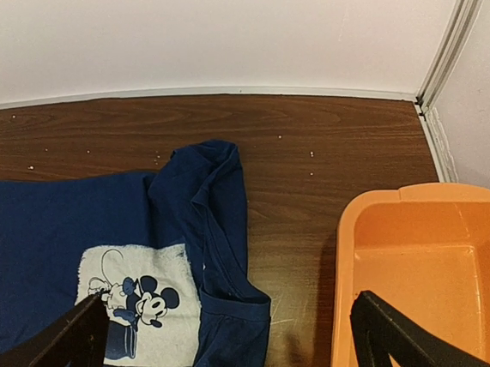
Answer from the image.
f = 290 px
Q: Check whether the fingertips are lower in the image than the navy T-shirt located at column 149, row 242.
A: yes
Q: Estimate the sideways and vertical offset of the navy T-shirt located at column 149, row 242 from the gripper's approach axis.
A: 10 centimetres to the left, 16 centimetres down
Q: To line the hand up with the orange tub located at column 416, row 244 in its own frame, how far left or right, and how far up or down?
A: 26 centimetres to the right, 15 centimetres down
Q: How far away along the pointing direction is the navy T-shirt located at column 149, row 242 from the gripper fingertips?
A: 23 centimetres
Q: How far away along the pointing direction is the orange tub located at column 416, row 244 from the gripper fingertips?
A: 19 centimetres
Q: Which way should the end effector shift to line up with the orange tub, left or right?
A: right
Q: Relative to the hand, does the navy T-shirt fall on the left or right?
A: left
